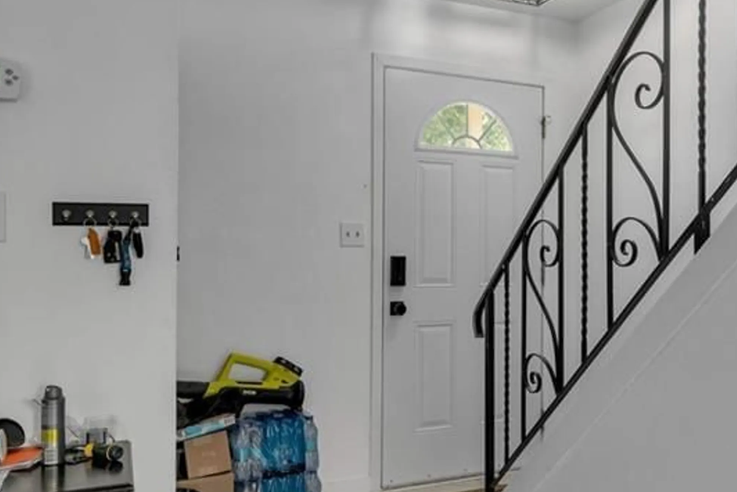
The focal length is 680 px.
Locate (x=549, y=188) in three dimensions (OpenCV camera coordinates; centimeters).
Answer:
(49, -15, 178)

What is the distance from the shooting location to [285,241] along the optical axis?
313 centimetres

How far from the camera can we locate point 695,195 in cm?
279

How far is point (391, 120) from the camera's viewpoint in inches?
129

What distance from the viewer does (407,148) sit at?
3.30 metres

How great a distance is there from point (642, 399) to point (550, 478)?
44cm

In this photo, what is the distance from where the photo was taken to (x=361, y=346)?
324cm

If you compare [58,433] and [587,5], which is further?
[587,5]

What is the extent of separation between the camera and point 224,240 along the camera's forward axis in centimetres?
304

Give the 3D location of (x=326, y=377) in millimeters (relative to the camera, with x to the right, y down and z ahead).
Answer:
(-179, 608, 3182)

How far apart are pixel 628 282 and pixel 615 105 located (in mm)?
820

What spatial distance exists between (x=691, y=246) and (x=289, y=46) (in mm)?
2011

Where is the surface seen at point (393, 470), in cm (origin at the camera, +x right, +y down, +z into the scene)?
(13, 108, 328)

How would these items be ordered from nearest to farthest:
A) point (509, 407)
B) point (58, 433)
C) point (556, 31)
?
point (58, 433) → point (509, 407) → point (556, 31)

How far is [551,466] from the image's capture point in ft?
5.83

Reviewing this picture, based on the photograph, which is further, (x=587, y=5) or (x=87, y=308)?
(x=587, y=5)

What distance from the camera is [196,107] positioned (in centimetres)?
301

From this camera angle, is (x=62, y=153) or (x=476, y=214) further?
(x=476, y=214)

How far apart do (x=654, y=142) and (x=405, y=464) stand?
1930 mm

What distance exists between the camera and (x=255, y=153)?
3.08 metres

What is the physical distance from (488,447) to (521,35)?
2157 millimetres

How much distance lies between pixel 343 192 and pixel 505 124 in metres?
0.94

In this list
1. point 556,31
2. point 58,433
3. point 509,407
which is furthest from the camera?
point 556,31
